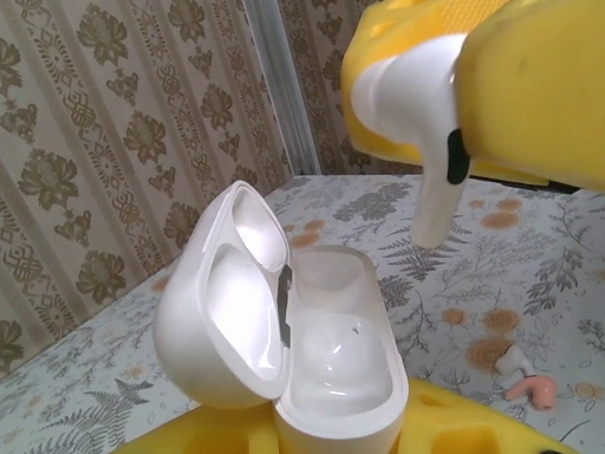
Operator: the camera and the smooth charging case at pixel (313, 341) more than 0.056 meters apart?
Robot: yes
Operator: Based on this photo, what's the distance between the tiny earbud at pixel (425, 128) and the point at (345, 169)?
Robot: Close to 0.807 meters.
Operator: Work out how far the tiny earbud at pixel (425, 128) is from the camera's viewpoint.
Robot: The tiny earbud at pixel (425, 128) sits about 0.060 meters away.
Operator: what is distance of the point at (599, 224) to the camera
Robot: Looks like 0.450 meters.
